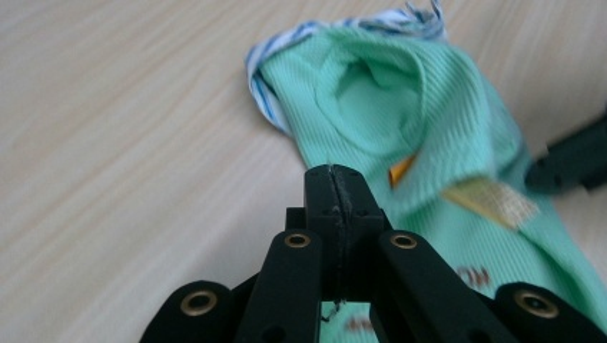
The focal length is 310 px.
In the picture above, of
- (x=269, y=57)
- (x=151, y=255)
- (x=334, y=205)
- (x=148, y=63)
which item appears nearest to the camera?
(x=334, y=205)

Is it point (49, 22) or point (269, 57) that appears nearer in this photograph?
point (269, 57)

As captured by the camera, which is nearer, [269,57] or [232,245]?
[232,245]

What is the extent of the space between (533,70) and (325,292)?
23.4cm

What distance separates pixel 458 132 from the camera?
0.131 meters

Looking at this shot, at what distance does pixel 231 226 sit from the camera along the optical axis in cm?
16.1

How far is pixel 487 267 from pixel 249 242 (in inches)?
4.74

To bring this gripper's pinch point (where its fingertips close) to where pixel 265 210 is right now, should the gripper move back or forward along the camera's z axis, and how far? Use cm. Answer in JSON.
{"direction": "forward", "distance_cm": 5.2}

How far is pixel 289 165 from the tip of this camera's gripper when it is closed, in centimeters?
6.8

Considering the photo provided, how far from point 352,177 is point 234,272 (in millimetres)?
88

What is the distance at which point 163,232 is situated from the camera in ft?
0.521

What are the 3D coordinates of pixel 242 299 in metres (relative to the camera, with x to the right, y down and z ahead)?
(-0.012, 0.025, 0.061)

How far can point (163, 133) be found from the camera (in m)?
0.186

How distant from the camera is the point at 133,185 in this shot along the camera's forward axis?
0.557 ft

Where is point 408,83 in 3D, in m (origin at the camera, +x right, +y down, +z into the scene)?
(0.060, -0.051, 0.178)

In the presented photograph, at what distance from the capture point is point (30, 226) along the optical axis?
15.8 centimetres

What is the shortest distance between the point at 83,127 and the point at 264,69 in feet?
0.375

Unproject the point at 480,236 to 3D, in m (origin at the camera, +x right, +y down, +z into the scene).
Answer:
(0.093, 0.034, 0.162)

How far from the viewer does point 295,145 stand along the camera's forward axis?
18.5 cm

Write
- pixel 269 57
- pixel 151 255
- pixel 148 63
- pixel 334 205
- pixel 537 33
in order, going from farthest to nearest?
1. pixel 537 33
2. pixel 148 63
3. pixel 269 57
4. pixel 151 255
5. pixel 334 205

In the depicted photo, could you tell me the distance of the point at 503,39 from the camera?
0.760ft

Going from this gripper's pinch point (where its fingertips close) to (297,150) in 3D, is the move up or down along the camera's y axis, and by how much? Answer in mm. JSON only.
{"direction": "up", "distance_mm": 20}

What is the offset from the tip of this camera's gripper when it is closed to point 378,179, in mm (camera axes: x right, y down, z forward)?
(32, -3, 57)

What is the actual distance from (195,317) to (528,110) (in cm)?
23.2

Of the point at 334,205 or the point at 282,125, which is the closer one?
the point at 334,205

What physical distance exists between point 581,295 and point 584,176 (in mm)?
62

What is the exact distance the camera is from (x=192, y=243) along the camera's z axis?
0.156 metres
